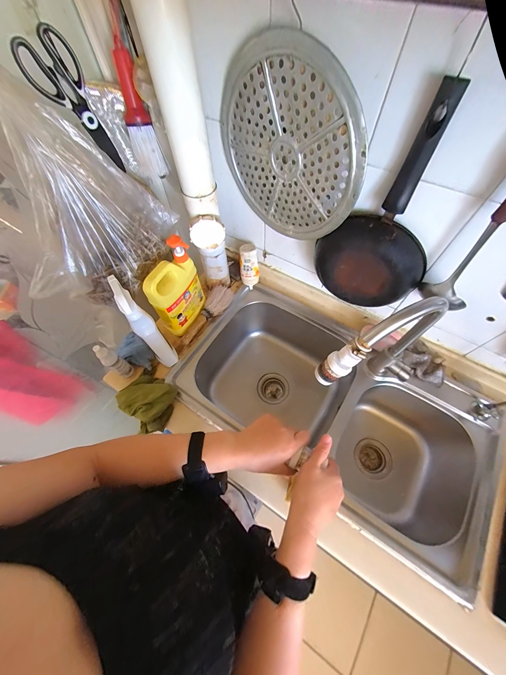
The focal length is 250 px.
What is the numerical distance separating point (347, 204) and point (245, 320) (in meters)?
0.51

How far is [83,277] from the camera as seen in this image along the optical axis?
520 mm

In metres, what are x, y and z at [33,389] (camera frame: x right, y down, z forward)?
(-0.572, 0.135, 0.662)

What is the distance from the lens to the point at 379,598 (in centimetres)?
105.7

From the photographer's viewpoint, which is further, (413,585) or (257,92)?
(413,585)

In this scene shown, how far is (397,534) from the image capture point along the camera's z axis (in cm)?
52.1

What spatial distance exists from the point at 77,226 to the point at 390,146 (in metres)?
0.56

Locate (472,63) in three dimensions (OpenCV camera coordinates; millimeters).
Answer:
(259, -322, 299)

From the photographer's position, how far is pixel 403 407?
28.75 inches

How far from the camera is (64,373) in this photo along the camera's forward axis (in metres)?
0.71

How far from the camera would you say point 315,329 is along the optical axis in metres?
0.88

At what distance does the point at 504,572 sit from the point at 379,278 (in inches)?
24.90

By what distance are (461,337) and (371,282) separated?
276 mm

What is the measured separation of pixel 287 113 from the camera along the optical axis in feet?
1.40

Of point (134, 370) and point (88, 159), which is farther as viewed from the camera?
point (134, 370)

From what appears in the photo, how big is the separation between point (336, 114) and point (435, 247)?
0.30 meters

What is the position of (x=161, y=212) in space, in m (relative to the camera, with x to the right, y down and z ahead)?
(-0.204, -0.278, 0.564)

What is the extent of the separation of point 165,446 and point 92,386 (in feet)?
1.94

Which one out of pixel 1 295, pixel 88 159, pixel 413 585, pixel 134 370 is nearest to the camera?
pixel 88 159

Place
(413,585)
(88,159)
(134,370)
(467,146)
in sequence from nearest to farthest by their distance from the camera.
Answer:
1. (467,146)
2. (88,159)
3. (413,585)
4. (134,370)

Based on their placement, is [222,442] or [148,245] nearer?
[222,442]

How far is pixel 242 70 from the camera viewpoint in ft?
1.38

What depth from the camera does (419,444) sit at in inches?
27.70
